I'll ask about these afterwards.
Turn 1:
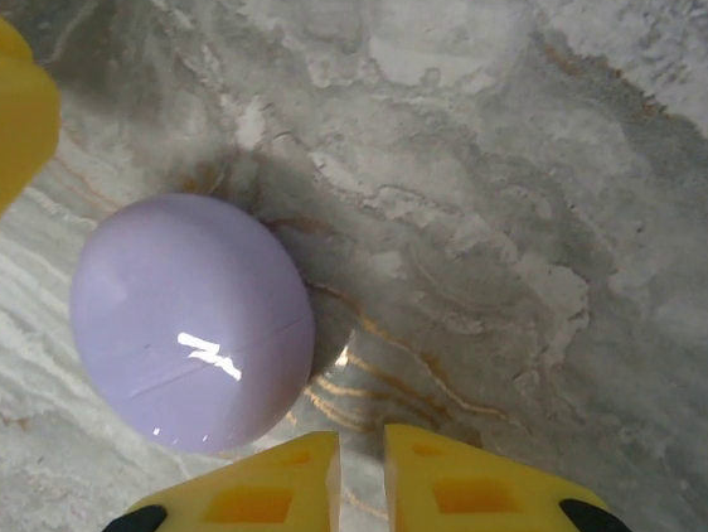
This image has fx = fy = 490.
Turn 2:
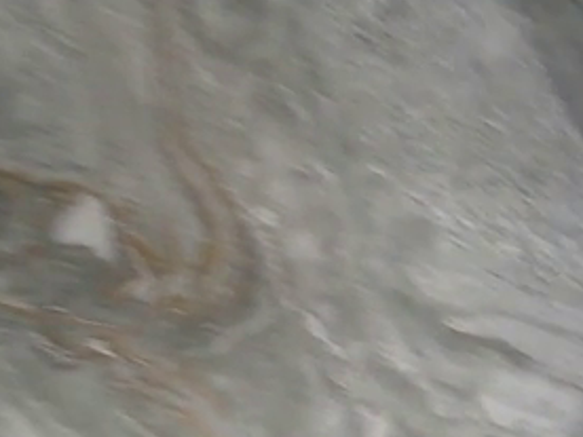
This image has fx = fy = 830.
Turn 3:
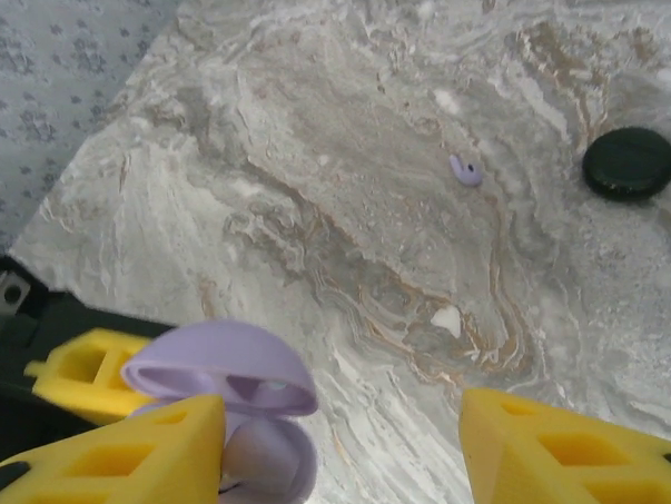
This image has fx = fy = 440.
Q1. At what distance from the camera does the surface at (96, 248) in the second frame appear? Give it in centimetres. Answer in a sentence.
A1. From the look of it, the surface at (96, 248) in the second frame is 24.9 centimetres from the camera.

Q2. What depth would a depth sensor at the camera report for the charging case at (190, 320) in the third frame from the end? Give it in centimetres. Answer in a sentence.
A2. The distance between the camera and the charging case at (190, 320) in the third frame from the end comes out to 8.0 centimetres.

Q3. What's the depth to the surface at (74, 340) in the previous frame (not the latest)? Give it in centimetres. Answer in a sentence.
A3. Looking through the camera, the surface at (74, 340) in the previous frame (not the latest) is about 24.7 centimetres away.

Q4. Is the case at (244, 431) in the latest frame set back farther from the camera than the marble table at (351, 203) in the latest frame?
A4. no

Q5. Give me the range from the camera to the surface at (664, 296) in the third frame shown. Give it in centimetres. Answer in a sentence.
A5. The scene depth at the surface at (664, 296) in the third frame shown is 24.4 centimetres.

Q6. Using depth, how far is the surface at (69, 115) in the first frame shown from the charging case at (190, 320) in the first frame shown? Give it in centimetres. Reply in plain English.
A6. Straight-line distance, the surface at (69, 115) in the first frame shown to the charging case at (190, 320) in the first frame shown: 6.1 centimetres.

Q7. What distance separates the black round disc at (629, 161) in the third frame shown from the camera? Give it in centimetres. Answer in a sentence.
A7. The distance from the camera to the black round disc at (629, 161) in the third frame shown is 25.9 centimetres.

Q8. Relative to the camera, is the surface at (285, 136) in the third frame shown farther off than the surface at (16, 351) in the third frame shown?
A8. yes

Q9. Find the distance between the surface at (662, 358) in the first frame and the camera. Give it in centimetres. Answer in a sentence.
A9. From the look of it, the surface at (662, 358) in the first frame is 7.6 centimetres from the camera.

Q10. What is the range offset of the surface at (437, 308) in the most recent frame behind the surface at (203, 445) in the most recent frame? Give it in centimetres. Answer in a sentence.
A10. The surface at (437, 308) in the most recent frame sits deeper in the scene than the surface at (203, 445) in the most recent frame, by 21.8 centimetres.

